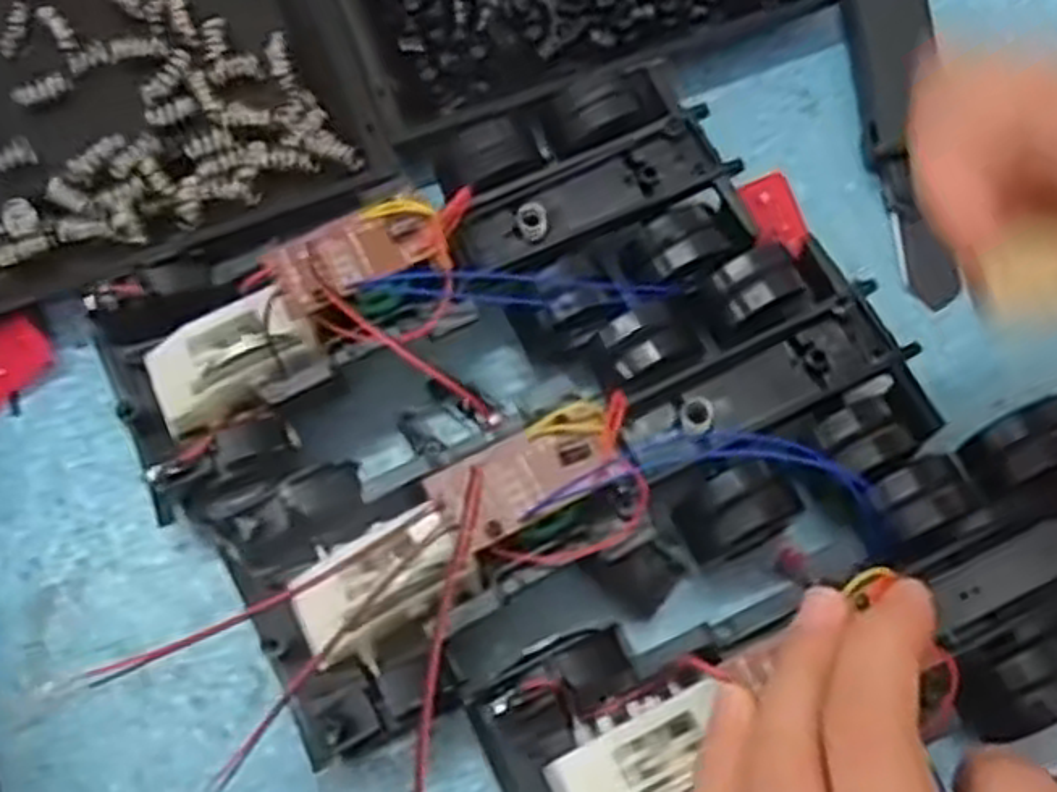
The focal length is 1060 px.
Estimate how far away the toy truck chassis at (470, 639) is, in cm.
28.8
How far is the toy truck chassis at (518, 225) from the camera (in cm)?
30.9
